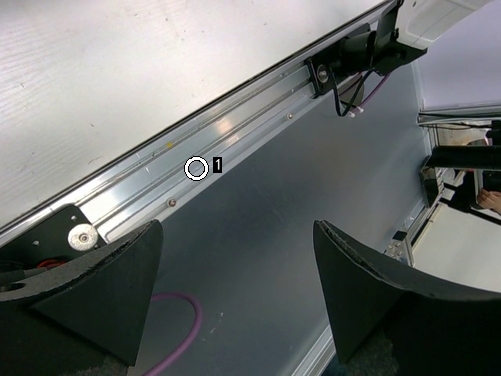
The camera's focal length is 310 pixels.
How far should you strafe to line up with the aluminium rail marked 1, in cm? Left by 6.7 centimetres.
